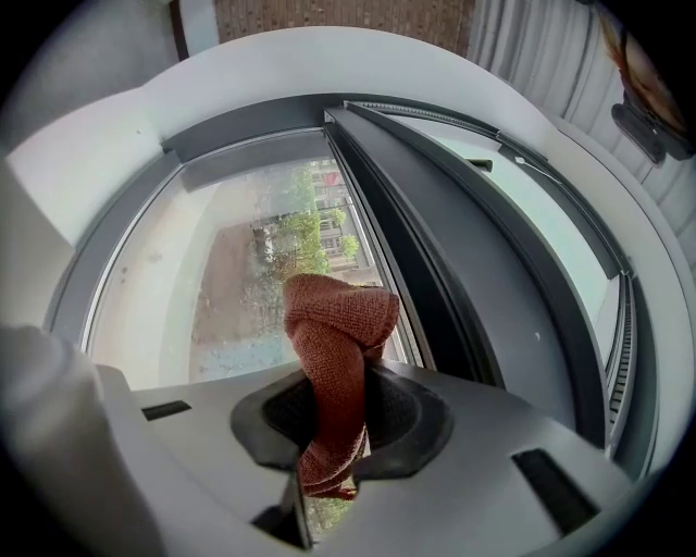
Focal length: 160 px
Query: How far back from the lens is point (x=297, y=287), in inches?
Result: 3.7 in
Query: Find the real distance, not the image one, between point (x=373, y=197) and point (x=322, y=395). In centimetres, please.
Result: 18.9 cm
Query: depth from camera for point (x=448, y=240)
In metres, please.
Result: 0.097 m
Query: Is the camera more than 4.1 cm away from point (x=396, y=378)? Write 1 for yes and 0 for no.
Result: 1
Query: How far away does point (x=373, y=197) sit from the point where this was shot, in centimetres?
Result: 17.8 cm
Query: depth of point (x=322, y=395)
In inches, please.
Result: 2.9 in
